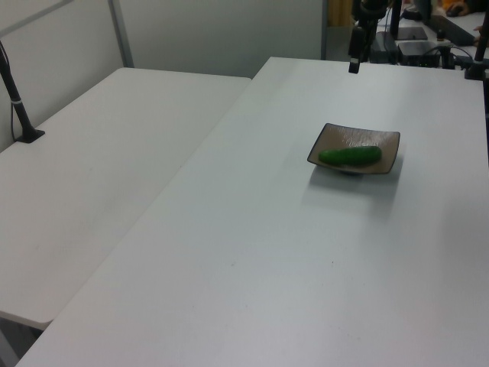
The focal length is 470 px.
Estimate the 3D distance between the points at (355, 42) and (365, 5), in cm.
7.6
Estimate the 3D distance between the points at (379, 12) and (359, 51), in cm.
9.0
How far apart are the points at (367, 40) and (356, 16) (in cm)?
5.6
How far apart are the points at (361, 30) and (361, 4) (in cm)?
5.7
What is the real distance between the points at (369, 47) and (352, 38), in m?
0.125
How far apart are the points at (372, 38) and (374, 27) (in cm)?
3.5
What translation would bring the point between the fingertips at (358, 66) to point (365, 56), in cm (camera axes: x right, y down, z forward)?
2.3, -3.0, 2.5
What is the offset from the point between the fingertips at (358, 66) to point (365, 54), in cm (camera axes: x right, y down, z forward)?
2.2, -3.5, 2.2
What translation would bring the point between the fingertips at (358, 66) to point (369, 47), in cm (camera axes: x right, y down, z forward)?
2.8, -4.8, 1.0
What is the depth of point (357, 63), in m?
1.034
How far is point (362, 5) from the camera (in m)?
0.984
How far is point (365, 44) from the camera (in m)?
1.018
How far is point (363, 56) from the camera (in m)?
1.117
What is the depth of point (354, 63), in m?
1.033
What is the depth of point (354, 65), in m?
1.035
